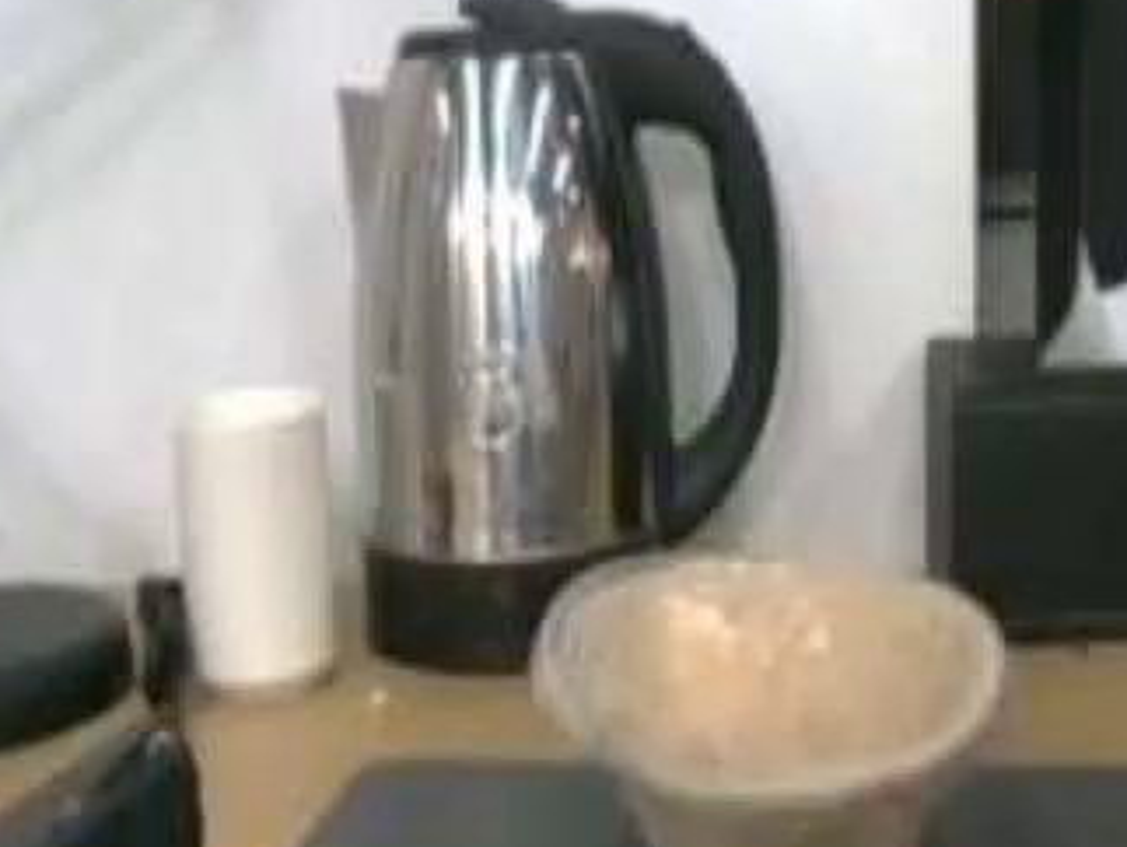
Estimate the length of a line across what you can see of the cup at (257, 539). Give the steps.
Real span ≈ 6.6 cm
Edges: (180, 542), (331, 538)
Apparent span = sqrt((331 - 180)^2 + (542 - 538)^2) = 151 px
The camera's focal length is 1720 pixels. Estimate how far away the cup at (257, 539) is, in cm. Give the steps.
Depth = focal length * real span / apparent span = 1720 * 6.6 / 151 = 75.2 cm
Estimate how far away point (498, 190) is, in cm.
78.3
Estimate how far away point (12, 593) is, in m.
0.841
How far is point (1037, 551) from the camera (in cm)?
80.5
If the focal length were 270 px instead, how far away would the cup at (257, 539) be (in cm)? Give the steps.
Depth = focal length * real span / apparent span = 270 * 6.6 / 151 = 11.8 cm
